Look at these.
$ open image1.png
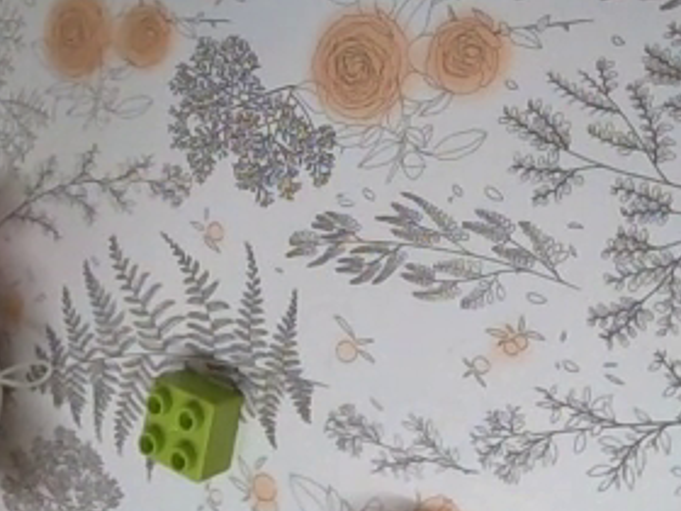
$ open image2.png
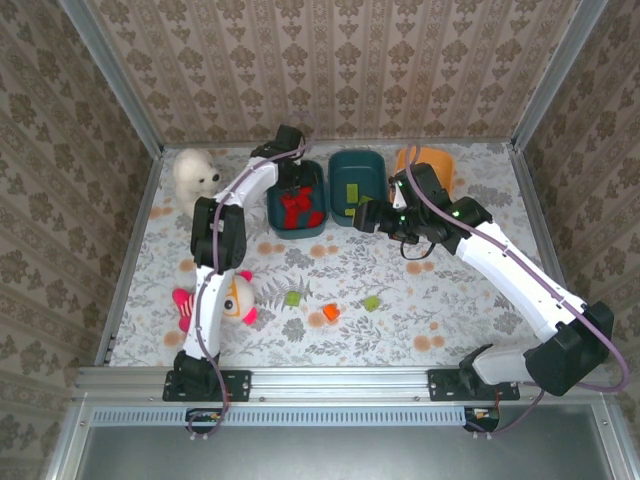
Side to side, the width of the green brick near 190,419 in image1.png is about 1.4 inches.
